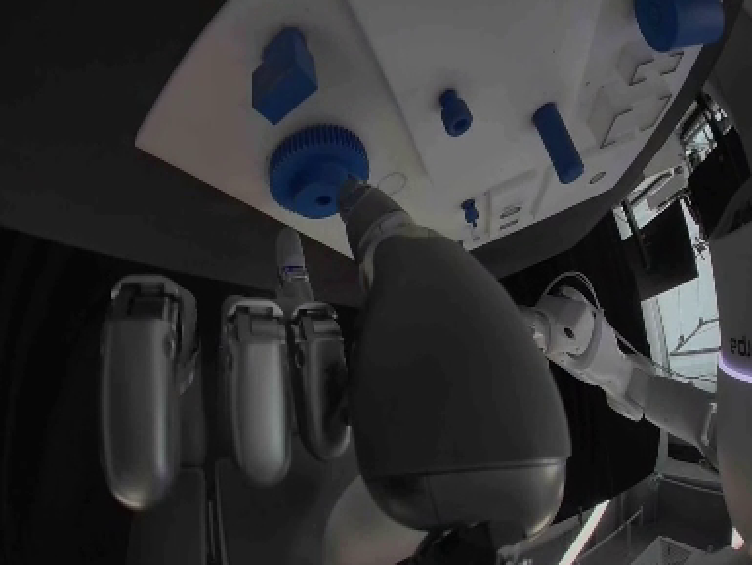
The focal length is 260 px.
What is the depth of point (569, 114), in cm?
12.3
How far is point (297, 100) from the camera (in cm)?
8.2
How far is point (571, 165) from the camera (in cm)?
10.8
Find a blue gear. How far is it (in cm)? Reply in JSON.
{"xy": [307, 171], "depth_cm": 13.6}
